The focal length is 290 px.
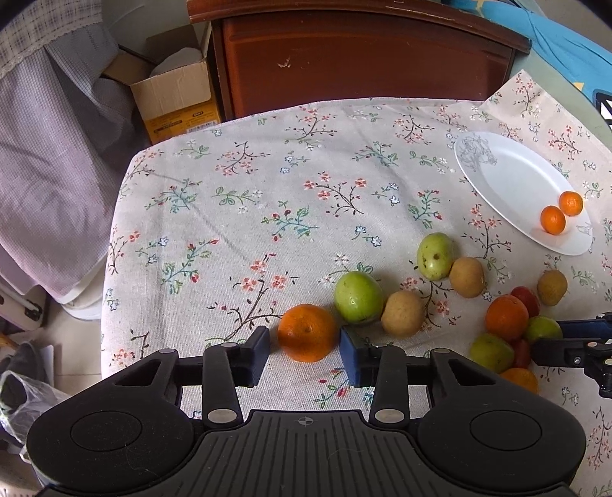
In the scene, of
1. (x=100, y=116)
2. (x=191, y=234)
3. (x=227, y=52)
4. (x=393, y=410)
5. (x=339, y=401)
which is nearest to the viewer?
(x=393, y=410)

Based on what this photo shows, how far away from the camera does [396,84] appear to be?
31.8 cm

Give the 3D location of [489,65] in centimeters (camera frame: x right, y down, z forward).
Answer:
(28.6, -31.2, 29.7)

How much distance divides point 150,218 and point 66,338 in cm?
54.9

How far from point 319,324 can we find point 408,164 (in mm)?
207

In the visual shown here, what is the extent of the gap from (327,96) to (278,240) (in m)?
0.22

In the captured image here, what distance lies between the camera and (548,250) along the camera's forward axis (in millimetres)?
206

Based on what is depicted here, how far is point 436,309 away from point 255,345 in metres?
0.13

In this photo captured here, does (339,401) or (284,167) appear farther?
(284,167)

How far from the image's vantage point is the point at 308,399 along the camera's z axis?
0.15 meters

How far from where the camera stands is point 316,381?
155 mm

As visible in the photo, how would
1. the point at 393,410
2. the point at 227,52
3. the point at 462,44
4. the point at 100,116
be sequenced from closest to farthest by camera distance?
the point at 393,410 < the point at 227,52 < the point at 462,44 < the point at 100,116

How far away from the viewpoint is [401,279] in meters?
0.20

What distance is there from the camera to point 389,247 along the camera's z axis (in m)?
0.21

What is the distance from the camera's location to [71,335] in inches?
19.30

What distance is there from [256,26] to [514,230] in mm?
334

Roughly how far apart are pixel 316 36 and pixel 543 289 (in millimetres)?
336

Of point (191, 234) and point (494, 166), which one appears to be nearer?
point (191, 234)

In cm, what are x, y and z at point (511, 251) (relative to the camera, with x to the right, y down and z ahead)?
(18.4, -1.1, 21.0)

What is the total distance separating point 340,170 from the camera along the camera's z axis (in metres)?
0.26

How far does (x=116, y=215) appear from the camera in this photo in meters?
0.23

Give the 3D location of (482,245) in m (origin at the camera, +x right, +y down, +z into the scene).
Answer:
(0.151, -0.016, 0.213)

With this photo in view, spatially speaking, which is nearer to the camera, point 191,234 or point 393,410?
point 393,410
